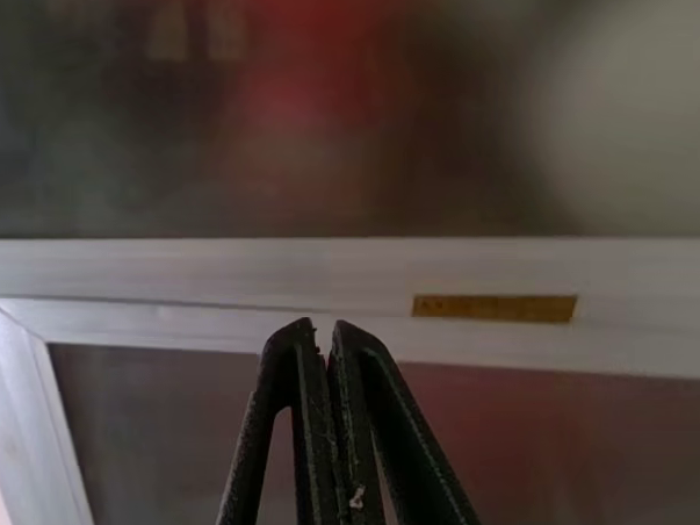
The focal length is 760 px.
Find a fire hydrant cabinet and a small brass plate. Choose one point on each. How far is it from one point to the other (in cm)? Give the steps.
Fire hydrant cabinet: at (558, 264), depth: about 39.9 cm
Small brass plate: at (496, 308), depth: about 42.3 cm
Gap in the image plane: about 3.4 cm
Depth gap = 42.3 - 39.9 = 2.4 cm
Straight-line distance = sqrt(gap in the image plane^2 + depth gap^2) = sqrt(3.4^2 + 2.4^2) = 4.2 cm
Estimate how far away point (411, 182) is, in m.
0.39
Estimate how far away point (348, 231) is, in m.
0.41
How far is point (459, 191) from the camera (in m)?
0.39
